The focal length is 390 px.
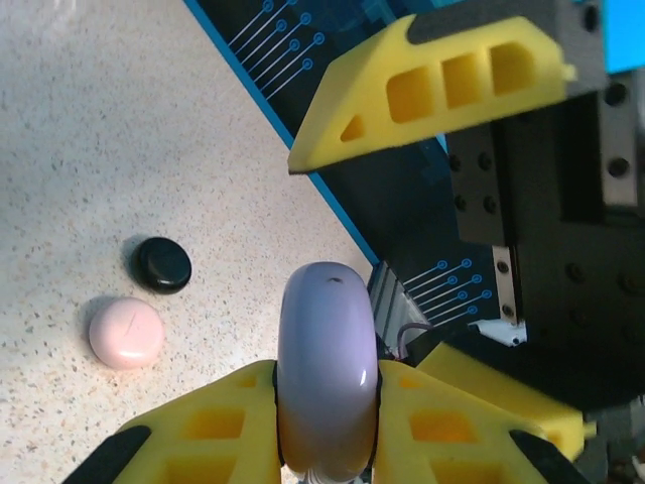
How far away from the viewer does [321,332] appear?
7.4 cm

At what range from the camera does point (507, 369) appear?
0.445 ft

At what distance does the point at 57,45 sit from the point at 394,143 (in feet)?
1.322

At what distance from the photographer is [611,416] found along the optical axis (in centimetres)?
11.0

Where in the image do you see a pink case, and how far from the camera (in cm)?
(126, 332), 25.6 cm

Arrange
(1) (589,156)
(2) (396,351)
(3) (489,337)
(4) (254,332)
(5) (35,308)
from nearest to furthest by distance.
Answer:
1. (1) (589,156)
2. (3) (489,337)
3. (5) (35,308)
4. (4) (254,332)
5. (2) (396,351)

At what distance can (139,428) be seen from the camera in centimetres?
6.3

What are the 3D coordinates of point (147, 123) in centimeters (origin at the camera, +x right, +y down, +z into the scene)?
(-18.0, -12.1, 40.1)

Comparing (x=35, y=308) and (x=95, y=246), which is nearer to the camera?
(x=35, y=308)

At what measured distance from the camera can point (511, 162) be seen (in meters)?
0.135

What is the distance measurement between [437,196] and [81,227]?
55.1cm

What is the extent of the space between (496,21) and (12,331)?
0.275 m

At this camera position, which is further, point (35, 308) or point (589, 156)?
point (35, 308)

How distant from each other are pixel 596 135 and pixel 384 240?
0.625 m

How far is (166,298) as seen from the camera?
1.042 feet

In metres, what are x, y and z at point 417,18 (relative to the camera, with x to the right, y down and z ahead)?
(0.020, -0.047, 0.083)

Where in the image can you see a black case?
(164, 264)

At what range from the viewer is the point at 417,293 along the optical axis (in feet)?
2.505

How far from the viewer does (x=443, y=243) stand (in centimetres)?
71.1
